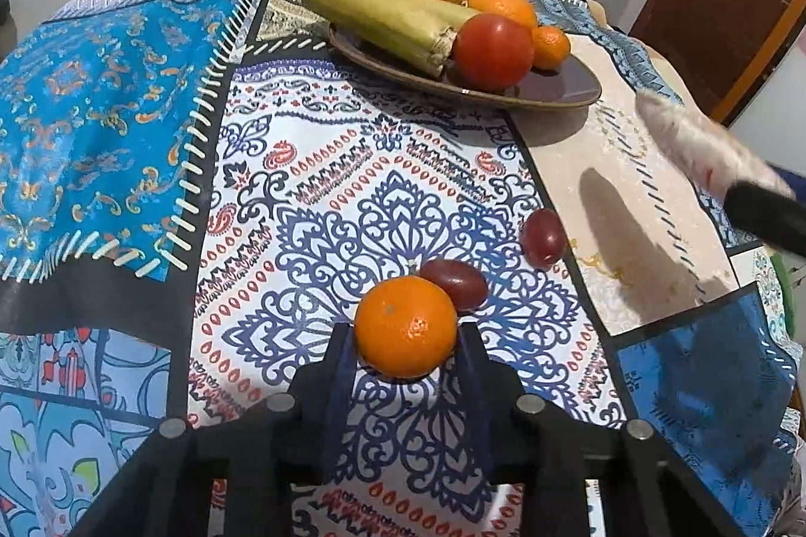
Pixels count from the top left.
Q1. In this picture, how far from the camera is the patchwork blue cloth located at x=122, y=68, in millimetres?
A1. About 158 millimetres from the camera.

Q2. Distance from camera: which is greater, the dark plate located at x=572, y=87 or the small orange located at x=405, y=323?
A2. That's the dark plate.

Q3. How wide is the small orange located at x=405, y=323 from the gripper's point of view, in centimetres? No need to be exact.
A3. It's about 3 centimetres across.

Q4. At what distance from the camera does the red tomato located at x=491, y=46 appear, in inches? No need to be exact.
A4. Depth: 7 inches.

